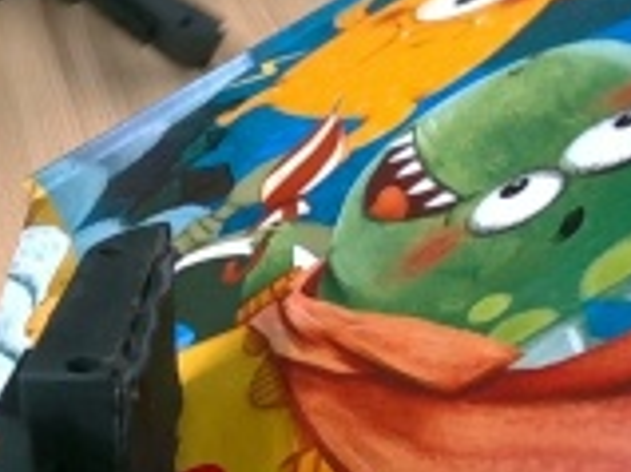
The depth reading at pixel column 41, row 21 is 317 millimetres.
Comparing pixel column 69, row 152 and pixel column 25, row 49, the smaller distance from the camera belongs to pixel column 69, row 152.
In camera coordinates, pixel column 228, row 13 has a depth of 280 millimetres.
